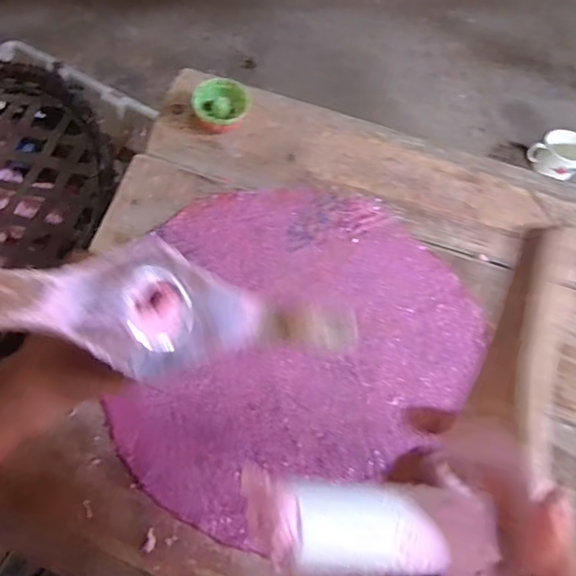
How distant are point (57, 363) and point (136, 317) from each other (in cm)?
6.1

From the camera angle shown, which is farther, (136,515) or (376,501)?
(136,515)

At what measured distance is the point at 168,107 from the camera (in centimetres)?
57.3

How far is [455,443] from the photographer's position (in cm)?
28.6

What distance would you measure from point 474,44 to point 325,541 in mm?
1248

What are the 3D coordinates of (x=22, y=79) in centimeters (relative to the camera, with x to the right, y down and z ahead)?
(-37.8, -29.7, 65.8)

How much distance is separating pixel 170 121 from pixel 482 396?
1.438ft

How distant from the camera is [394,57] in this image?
114.9 cm

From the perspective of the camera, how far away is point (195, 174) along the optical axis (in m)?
0.538

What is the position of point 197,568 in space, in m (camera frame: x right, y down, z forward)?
(-0.071, 0.203, 0.408)

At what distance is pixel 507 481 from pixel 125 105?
2.349ft

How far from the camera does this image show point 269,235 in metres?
0.528

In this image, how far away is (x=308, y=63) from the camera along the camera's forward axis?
1.096 metres

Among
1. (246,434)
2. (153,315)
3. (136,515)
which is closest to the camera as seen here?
(153,315)

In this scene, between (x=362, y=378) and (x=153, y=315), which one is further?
(x=362, y=378)

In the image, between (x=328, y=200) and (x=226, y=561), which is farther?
(x=328, y=200)

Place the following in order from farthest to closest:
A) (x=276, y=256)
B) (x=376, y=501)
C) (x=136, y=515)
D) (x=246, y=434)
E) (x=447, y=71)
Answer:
(x=447, y=71), (x=276, y=256), (x=246, y=434), (x=136, y=515), (x=376, y=501)

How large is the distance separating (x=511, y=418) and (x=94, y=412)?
0.315 metres

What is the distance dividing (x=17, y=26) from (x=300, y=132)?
0.865m

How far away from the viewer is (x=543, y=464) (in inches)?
10.12

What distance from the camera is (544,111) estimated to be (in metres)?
1.210

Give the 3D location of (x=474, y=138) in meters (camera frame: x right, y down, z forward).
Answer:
(0.354, -0.301, 1.083)

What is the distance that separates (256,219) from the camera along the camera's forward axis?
0.531 m
